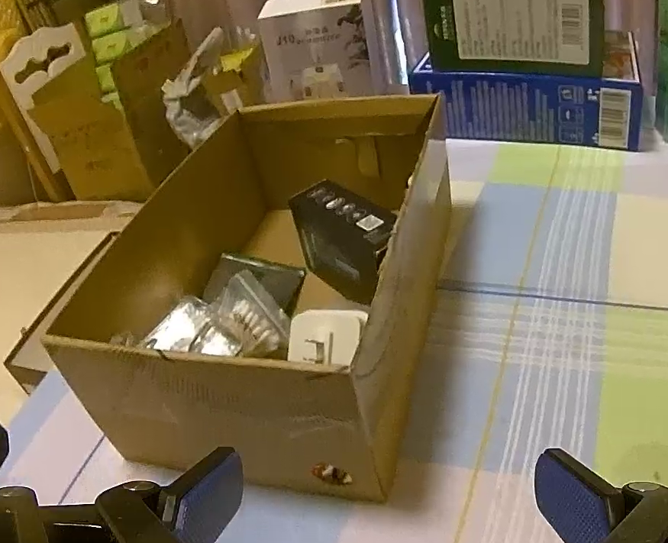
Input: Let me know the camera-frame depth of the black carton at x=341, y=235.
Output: 44.5 centimetres
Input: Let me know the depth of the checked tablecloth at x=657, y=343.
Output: 39.3 centimetres
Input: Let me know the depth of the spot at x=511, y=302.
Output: 46.5 centimetres
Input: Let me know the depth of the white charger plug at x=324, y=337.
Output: 39.6 centimetres
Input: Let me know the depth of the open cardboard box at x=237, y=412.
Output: 31.1 centimetres
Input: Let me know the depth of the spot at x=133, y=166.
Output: 132.6 centimetres
